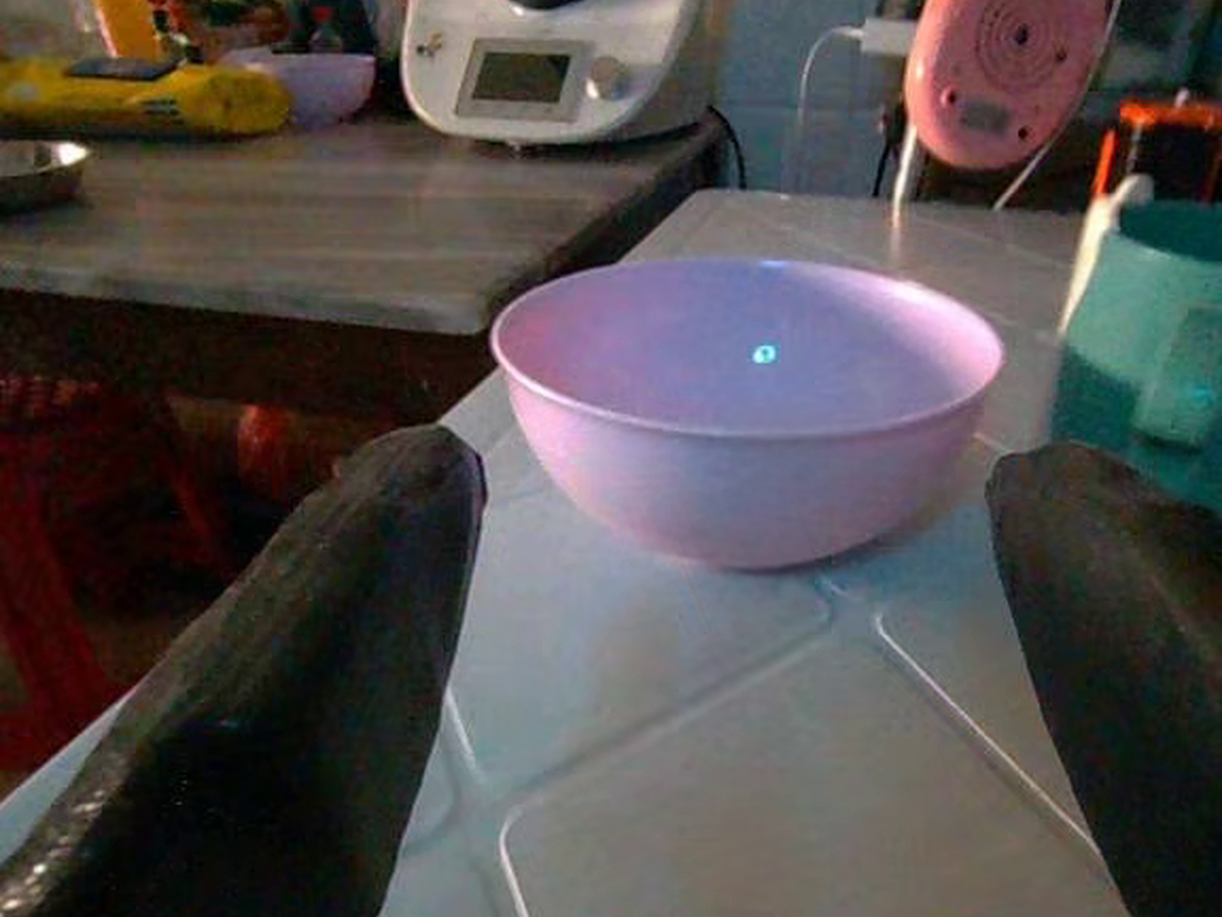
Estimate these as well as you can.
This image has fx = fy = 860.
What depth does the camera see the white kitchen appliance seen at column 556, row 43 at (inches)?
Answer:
32.0 inches
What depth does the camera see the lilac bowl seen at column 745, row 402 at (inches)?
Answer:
11.9 inches
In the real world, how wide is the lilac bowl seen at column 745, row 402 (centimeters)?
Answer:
11.9 centimeters
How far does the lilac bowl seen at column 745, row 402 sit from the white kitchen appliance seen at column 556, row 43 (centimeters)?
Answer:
64.1 centimeters
